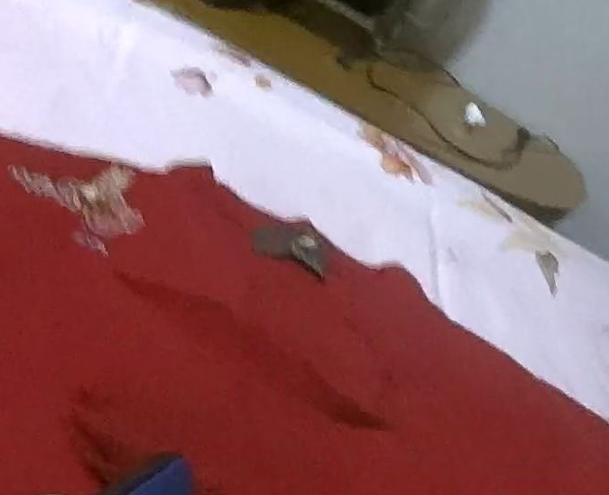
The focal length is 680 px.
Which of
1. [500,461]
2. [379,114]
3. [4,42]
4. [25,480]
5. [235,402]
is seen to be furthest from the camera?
[379,114]

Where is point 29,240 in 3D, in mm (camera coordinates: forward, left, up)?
(244, 106, 4)

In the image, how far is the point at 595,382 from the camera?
16.79 inches

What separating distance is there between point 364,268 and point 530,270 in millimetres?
201

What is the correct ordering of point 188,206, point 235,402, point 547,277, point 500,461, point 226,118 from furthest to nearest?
point 547,277
point 226,118
point 188,206
point 500,461
point 235,402

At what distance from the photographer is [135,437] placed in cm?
19.2

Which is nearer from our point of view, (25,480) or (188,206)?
(25,480)

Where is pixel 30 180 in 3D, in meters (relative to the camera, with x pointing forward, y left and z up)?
(0.278, 0.121, 0.030)

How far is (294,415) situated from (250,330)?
0.05m

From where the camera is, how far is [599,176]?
131.8 cm

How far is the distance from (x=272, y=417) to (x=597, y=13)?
1.18 m

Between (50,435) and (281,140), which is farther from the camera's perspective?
(281,140)

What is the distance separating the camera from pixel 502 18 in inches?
45.99

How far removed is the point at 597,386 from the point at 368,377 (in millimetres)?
217

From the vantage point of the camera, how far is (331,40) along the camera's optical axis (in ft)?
3.23

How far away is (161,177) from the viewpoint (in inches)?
12.80

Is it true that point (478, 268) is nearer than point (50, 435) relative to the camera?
No

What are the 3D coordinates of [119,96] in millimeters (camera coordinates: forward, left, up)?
(384, 111, 89)

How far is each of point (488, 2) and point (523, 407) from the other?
1.02 metres

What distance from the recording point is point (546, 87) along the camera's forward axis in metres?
1.23

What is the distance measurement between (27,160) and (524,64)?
1.12 meters

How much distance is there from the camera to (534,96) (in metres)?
1.24

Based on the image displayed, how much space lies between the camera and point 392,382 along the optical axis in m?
0.29
